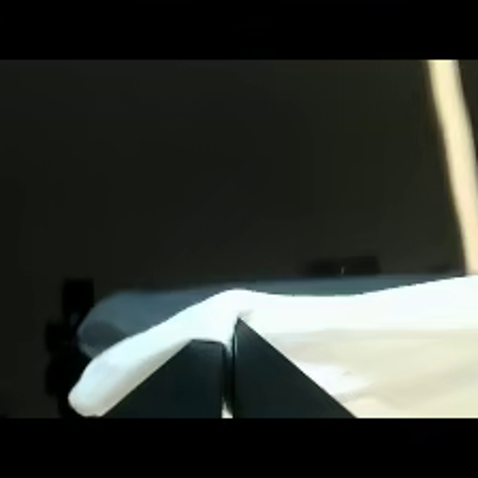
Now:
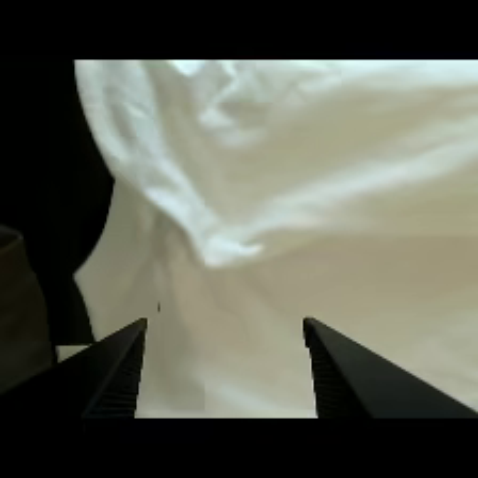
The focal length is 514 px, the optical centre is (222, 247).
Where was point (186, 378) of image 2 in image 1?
out of view
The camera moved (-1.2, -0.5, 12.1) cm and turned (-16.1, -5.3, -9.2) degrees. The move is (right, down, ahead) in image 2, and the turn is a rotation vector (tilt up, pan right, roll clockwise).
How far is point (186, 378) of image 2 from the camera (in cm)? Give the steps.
In image 1: out of view, so can't triangulate
Estimated depth ≈ 32.9 cm
